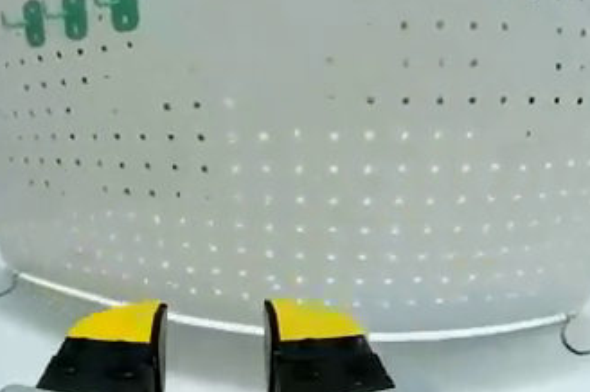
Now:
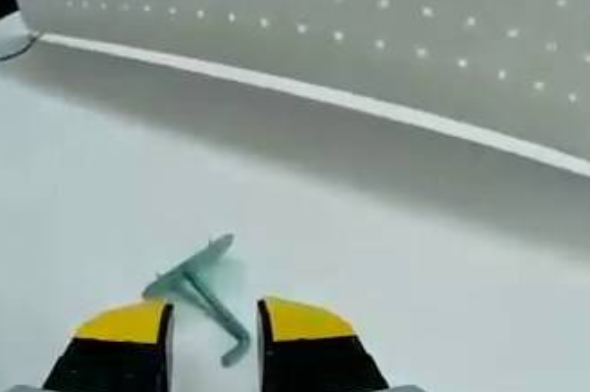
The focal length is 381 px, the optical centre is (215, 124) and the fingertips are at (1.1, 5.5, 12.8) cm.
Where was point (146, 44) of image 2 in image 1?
[120, 291]
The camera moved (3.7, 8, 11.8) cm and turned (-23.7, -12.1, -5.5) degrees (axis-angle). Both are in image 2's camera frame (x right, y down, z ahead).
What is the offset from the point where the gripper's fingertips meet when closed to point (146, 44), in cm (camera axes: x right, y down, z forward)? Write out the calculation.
Same point in image 1: (120, 291)
Lens distortion: too large to triangulate
Estimated depth ≈ 31.5 cm
Right of the camera ≈ -5.8 cm
Down from the camera ≈ -6.9 cm
Offset = (right, down, depth) - fingertips = (-5.8, -6.9, 31.5) - (1.1, 5.5, 12.8) = (-6.9, -12.4, 18.7) cm
Between the fingers? no
